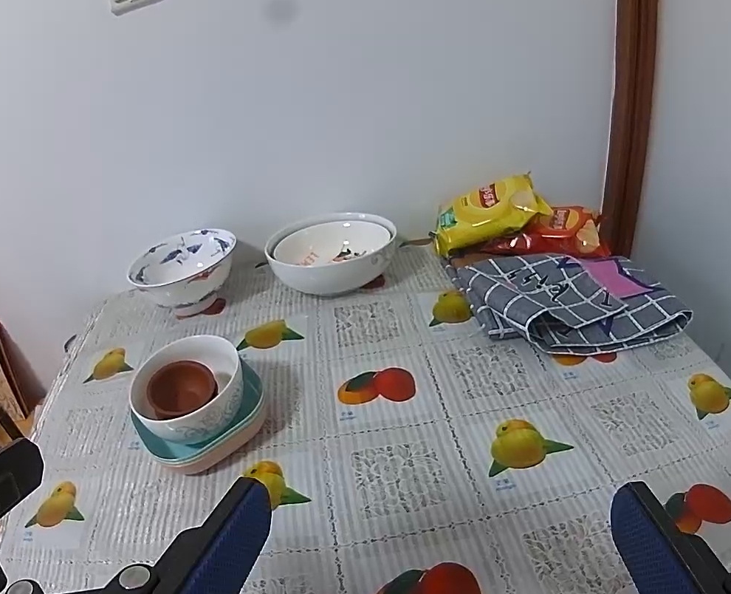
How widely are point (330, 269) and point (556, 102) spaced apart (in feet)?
1.622

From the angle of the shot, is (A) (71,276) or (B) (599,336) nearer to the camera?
(B) (599,336)

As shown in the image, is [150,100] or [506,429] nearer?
[506,429]

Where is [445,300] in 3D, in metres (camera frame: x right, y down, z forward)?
(0.107, 0.004, 0.606)

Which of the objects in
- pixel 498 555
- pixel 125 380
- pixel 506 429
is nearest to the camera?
pixel 498 555

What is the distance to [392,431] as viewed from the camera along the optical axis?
424 mm

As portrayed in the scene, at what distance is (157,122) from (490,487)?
27.53 inches

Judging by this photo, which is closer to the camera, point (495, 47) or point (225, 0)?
point (225, 0)

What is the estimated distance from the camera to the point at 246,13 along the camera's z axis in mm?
583

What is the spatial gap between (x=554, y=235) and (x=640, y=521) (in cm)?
62.2

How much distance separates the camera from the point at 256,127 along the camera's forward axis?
26.68 inches

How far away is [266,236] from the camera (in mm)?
766

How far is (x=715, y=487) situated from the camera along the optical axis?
29.7 centimetres

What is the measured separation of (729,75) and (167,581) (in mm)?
767

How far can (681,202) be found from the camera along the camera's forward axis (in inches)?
24.23

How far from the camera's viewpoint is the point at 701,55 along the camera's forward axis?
19.09 inches

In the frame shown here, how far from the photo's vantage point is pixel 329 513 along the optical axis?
1.145 ft

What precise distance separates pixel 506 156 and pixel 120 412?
712mm

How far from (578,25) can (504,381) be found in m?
0.633

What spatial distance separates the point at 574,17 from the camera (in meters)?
0.620

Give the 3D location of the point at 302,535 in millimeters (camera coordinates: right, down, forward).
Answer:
(-58, 191, 333)

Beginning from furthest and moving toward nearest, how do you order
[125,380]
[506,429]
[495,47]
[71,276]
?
[71,276]
[495,47]
[125,380]
[506,429]

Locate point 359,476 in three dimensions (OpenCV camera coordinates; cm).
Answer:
(-0.8, 15.7, 38.2)
